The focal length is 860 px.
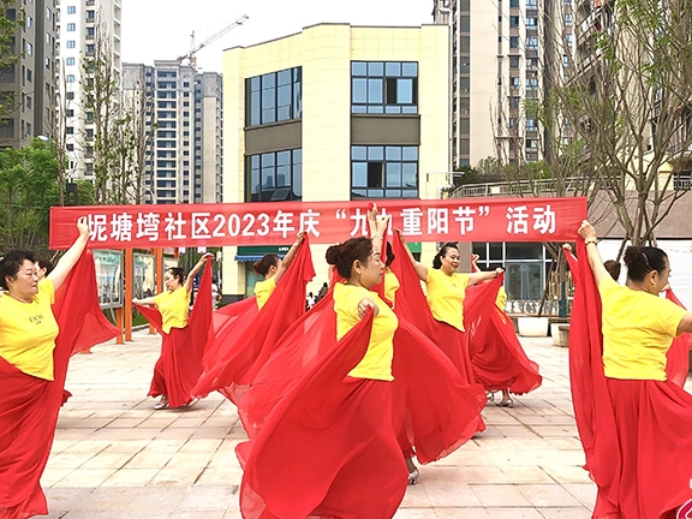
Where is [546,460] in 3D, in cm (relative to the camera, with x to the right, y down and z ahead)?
(168, 169, 720)

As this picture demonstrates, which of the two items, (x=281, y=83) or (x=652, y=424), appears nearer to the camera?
(x=652, y=424)

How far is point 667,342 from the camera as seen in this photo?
14.6ft

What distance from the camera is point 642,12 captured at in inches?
476

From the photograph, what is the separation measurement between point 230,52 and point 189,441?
3103 centimetres

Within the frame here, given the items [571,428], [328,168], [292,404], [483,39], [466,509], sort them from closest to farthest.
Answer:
[292,404]
[466,509]
[571,428]
[328,168]
[483,39]

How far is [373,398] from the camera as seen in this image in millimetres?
4481

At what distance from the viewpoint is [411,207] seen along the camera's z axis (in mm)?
8969

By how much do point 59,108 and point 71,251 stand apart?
83.6 feet

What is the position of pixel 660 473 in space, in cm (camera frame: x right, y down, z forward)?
(159, 108, 431)

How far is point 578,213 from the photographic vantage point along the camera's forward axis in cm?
797

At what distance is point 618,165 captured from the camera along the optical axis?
1565 cm

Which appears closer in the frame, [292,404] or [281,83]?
[292,404]

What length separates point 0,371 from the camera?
511 cm

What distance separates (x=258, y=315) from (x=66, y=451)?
6.88 ft

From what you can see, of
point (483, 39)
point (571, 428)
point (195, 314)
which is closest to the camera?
point (571, 428)

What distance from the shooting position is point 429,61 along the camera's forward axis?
34.2 meters

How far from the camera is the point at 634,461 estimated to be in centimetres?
442

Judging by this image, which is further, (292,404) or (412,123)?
(412,123)

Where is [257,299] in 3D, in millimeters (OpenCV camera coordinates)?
(-948, 432, 9285)

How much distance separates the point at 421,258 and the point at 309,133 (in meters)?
6.94

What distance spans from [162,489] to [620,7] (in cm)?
1008

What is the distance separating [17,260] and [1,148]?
1428 inches
